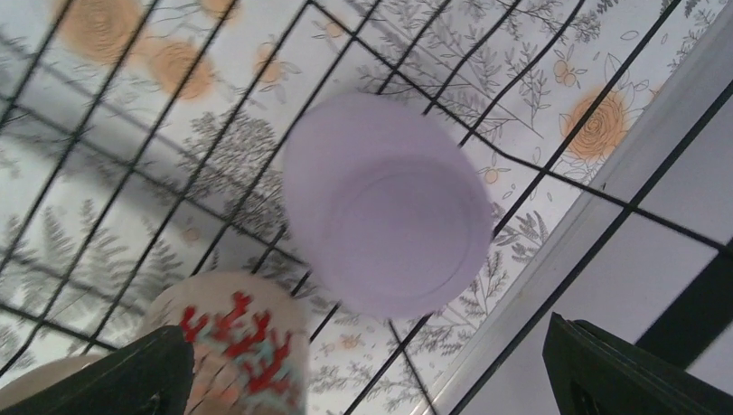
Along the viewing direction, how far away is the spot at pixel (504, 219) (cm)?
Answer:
I'd estimate 26.5 centimetres.
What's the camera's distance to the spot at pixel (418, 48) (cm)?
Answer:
It's about 21.8 centimetres away.
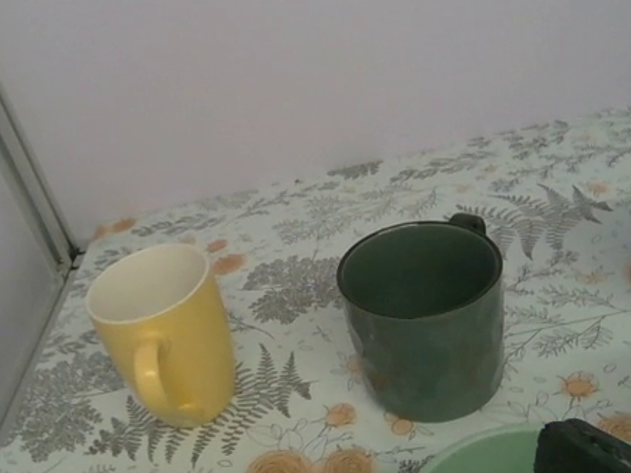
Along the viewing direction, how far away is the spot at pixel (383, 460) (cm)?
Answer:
I'd estimate 36.1 centimetres.
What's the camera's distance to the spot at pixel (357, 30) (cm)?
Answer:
It's about 60.2 centimetres away.
